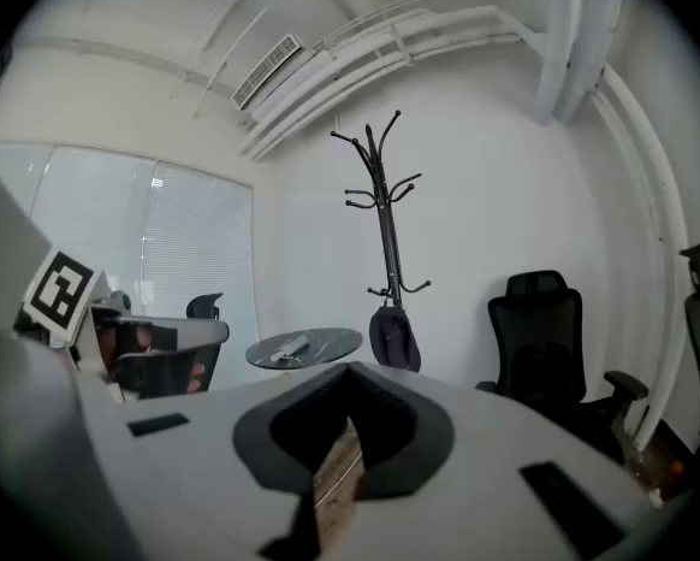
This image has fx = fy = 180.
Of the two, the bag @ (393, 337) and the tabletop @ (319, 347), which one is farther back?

I'd go with the tabletop.

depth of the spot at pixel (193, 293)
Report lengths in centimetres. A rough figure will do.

About 137 cm from the camera.

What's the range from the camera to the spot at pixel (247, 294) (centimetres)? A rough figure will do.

Maybe 177 cm.

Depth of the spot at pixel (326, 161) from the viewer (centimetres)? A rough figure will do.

I'd estimate 162 cm.

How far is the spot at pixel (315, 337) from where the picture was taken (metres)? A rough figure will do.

Close to 1.33 m.

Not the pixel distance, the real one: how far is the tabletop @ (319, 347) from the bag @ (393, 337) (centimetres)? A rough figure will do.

Best guess: 71 cm.

